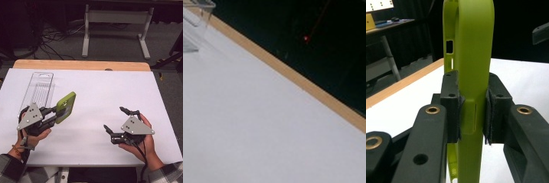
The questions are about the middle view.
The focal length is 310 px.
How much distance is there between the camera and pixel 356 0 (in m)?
1.15

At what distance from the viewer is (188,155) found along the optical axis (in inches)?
10.69

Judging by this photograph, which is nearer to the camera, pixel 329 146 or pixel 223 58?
pixel 329 146

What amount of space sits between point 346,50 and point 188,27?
4.877 ft

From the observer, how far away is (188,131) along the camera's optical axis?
30.0 cm

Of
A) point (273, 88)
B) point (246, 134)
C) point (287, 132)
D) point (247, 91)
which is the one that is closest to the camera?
point (246, 134)

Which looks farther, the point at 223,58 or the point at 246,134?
the point at 223,58

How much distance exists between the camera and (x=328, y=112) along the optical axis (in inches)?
18.64

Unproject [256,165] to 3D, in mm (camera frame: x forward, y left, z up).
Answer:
(302, 19, -73)

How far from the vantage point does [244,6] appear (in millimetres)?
1635

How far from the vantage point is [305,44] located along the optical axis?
2.21m

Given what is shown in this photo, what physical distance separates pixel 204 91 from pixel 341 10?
5.758ft

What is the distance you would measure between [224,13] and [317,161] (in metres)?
1.40

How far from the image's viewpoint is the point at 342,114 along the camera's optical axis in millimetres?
542

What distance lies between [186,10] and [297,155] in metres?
0.23

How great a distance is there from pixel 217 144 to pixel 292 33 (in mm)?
1762

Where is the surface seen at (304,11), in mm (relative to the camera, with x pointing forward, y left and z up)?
(2081, -177, 503)

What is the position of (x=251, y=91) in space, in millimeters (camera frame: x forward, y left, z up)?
(427, 32, 0)

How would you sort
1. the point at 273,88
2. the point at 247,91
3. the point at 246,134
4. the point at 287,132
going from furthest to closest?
the point at 273,88
the point at 247,91
the point at 287,132
the point at 246,134

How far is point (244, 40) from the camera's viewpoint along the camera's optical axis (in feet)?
2.12

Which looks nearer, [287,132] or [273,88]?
[287,132]

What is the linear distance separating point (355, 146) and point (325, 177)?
0.331 ft

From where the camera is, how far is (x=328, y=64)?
1.93m
